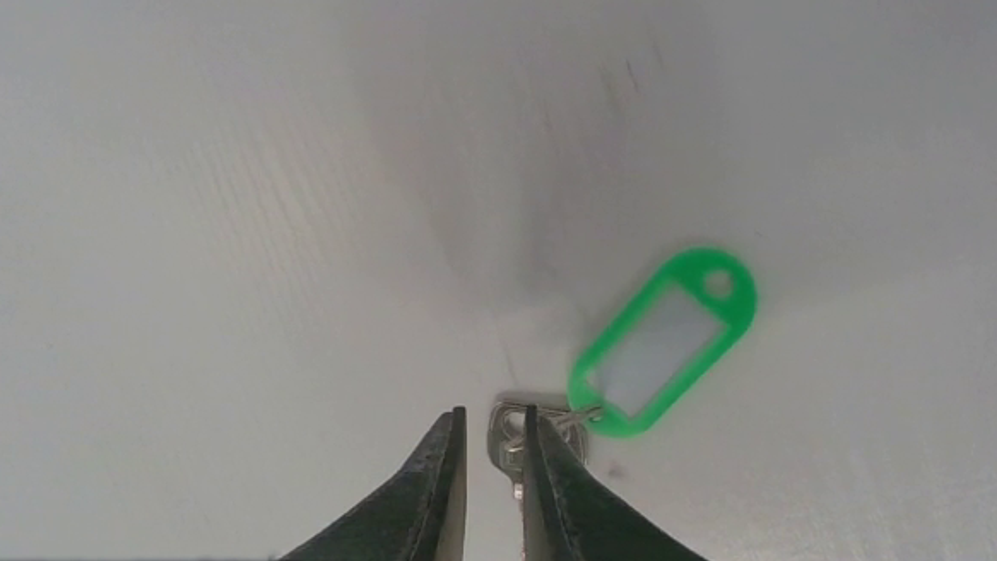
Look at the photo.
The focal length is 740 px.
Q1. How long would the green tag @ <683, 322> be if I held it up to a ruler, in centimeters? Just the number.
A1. 4.5

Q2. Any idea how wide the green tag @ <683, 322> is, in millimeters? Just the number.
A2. 22

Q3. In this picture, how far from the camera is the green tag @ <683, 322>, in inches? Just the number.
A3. 6.2

